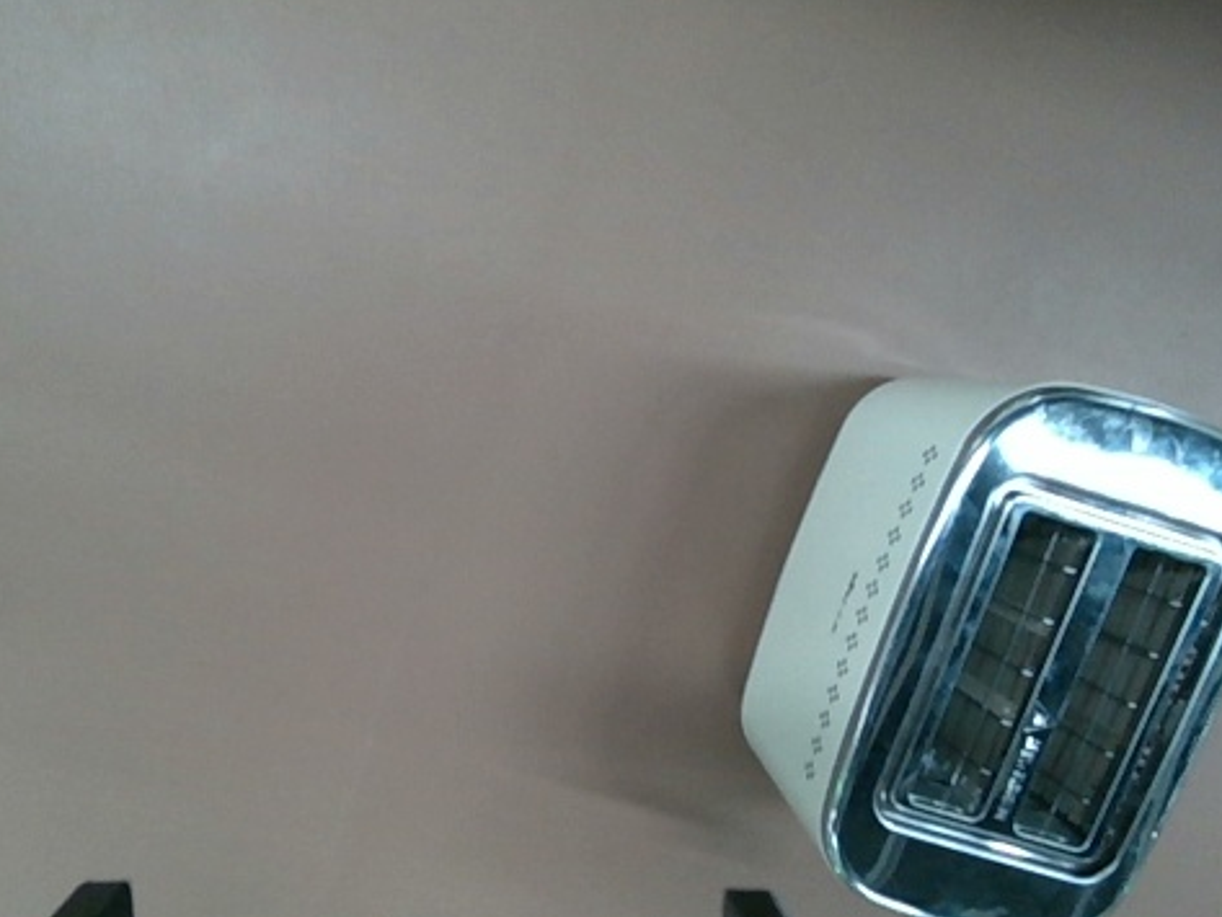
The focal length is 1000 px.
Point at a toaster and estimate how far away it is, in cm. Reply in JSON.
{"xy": [1026, 579], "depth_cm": 45.9}
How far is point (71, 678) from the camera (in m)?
0.61
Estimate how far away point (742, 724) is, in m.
0.60
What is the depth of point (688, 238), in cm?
57.0
